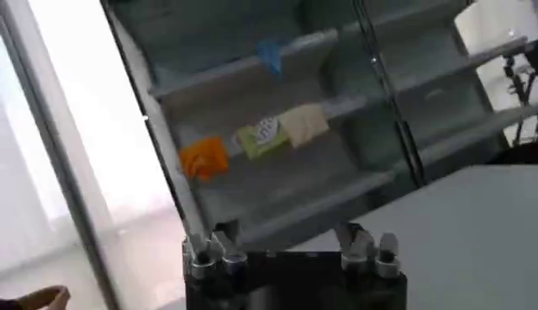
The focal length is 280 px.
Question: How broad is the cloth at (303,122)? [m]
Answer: Around 0.187 m.

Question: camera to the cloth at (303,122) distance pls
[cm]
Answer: Around 120.4 cm.

